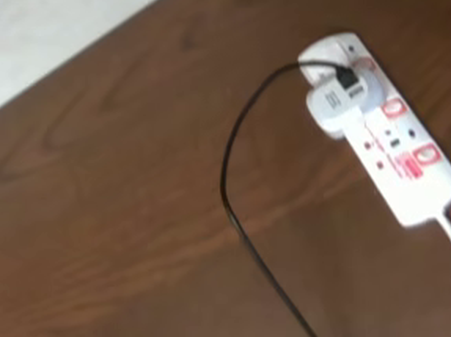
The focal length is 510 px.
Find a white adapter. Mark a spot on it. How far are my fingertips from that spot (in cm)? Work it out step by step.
Where the fingertips would meet: pixel (192, 301), depth ≈ 9.5 cm
White adapter: pixel (360, 110), depth ≈ 47.2 cm
Forward = object depth − fingertip depth = 47.2 − 9.5 = 37.7 cm
Right of the fingertips ≈ 15.5 cm
Down from the fingertips ≈ -3.9 cm
Distance = √(forward² + right² + down²) = √(37.7² + 15.5² + (-3.9)²) = 40.9 cm
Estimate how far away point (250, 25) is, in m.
0.62
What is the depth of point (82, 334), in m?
0.58
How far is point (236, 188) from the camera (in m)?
0.55
